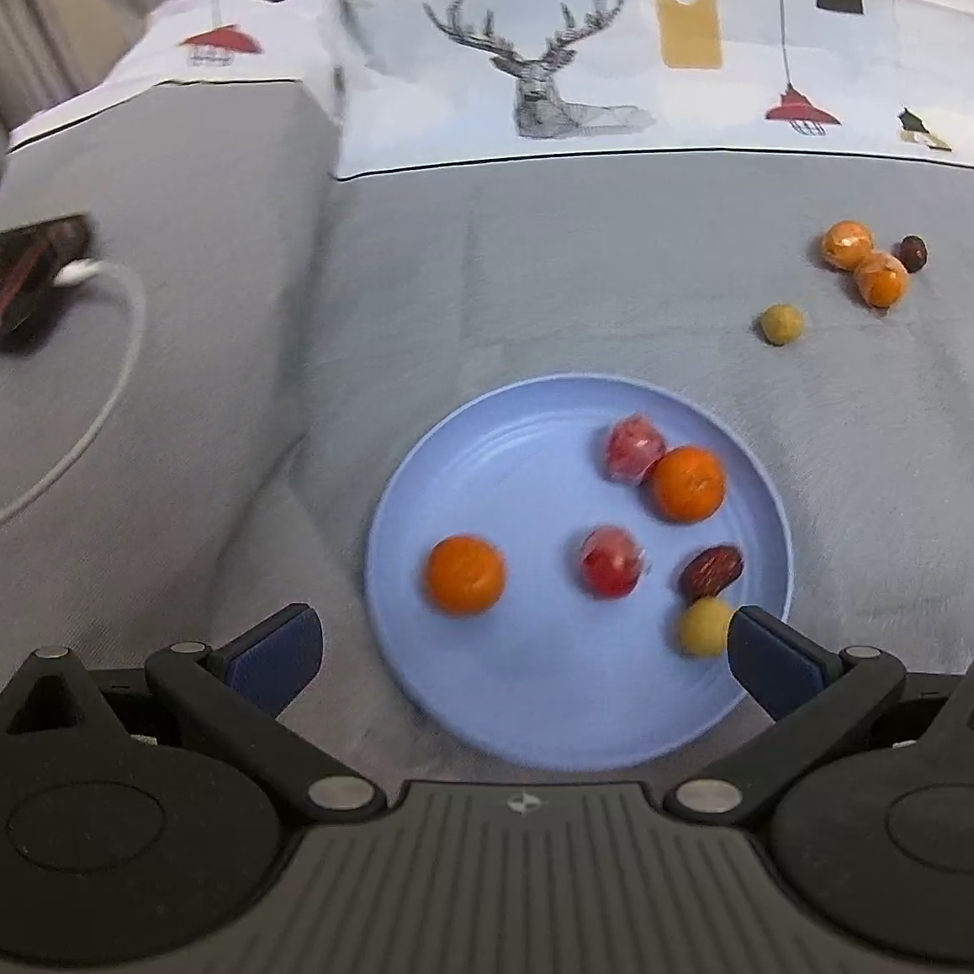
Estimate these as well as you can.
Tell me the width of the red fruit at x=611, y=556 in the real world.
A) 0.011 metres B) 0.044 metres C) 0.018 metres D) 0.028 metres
D)

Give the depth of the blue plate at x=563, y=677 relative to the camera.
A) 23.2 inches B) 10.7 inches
B)

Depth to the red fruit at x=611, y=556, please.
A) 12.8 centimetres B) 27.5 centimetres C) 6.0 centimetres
B)

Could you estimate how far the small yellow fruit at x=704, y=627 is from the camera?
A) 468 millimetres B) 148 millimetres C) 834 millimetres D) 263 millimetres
D)

